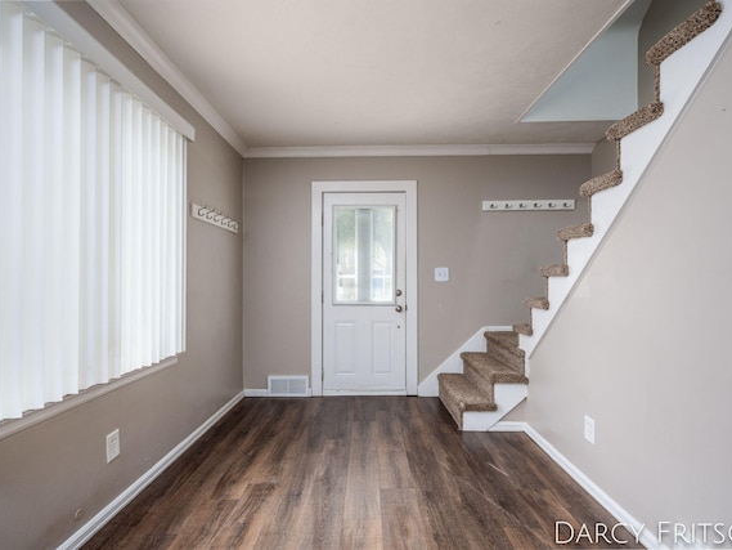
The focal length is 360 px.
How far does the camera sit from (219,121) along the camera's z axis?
2847mm

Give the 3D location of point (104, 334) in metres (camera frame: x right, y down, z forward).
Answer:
(-1.17, 0.26, 1.60)

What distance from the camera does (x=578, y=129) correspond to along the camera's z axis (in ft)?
10.2

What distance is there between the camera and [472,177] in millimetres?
3530

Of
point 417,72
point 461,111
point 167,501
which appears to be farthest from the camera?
point 461,111

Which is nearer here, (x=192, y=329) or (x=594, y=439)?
(x=594, y=439)

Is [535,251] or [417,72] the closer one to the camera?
[417,72]

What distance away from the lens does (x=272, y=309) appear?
3.56m

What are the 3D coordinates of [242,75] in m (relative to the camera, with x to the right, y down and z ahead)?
(-0.78, -1.25, 2.25)

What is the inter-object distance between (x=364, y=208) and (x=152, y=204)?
1973 mm

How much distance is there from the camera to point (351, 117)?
2.85 m

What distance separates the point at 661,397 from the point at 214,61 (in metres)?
2.80

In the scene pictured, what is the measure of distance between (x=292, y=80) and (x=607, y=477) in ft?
9.33

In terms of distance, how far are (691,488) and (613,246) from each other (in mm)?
1035

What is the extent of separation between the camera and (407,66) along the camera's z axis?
2157 millimetres

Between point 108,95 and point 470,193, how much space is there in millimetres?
2897

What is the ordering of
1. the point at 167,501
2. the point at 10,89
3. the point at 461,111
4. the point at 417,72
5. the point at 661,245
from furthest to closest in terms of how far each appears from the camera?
the point at 461,111 > the point at 417,72 > the point at 167,501 > the point at 661,245 > the point at 10,89

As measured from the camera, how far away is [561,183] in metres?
3.51

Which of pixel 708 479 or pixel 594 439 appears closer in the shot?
pixel 708 479

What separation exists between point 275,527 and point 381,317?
83.6 inches

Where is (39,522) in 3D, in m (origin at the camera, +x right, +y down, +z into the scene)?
(-1.21, 0.91, 1.33)

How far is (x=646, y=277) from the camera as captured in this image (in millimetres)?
1560

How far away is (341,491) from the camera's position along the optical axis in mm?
1910
